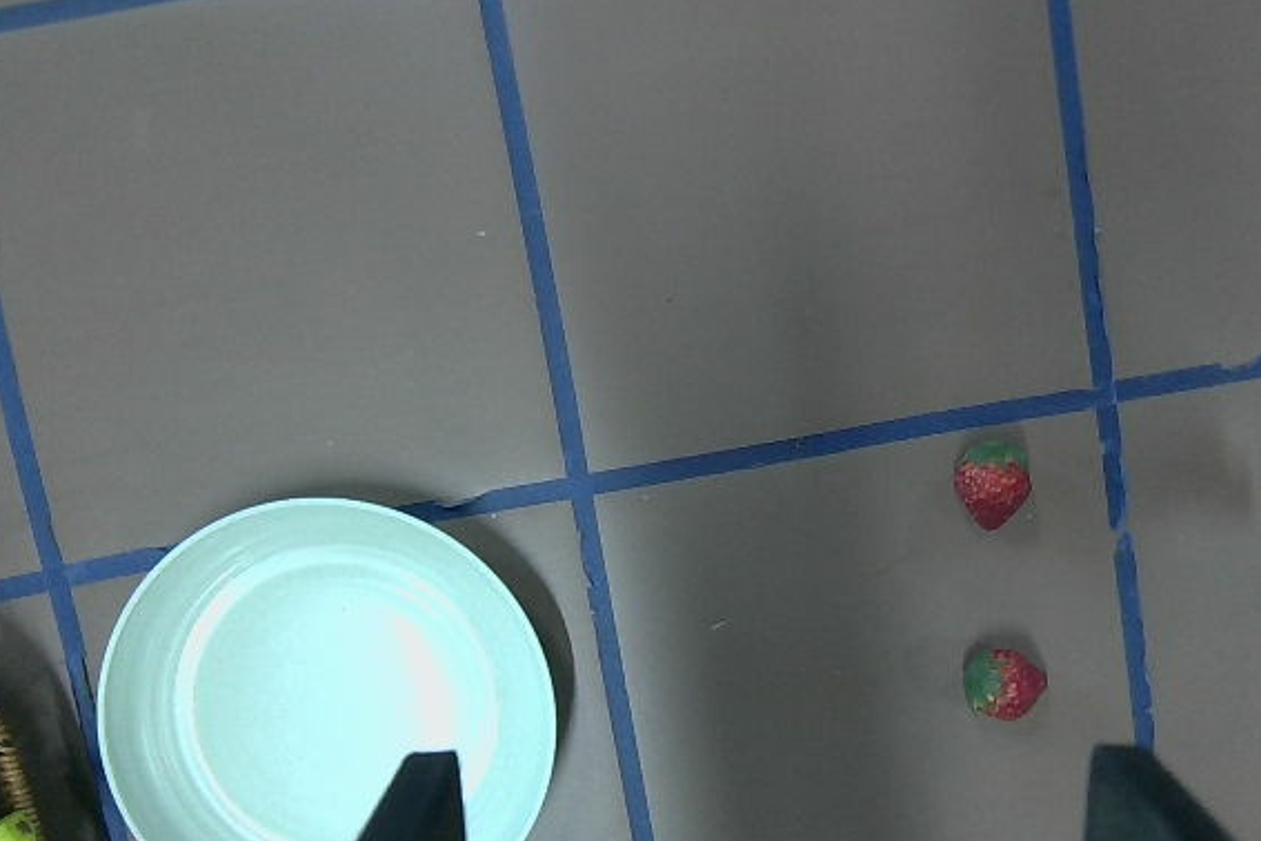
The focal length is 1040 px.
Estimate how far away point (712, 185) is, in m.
0.44
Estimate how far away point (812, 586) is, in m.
0.46
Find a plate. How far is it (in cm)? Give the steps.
Location: (312, 641)
Endpoints: (98, 711), (551, 691)
Span in the image = √((551 − 98)² + (711 − 691)²) = 453 px
Real span ≈ 18.7 cm
Distance = focal length × real span / span in the image = 1040 × 18.7 / 453 = 42.9 cm
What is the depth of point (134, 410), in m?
0.44
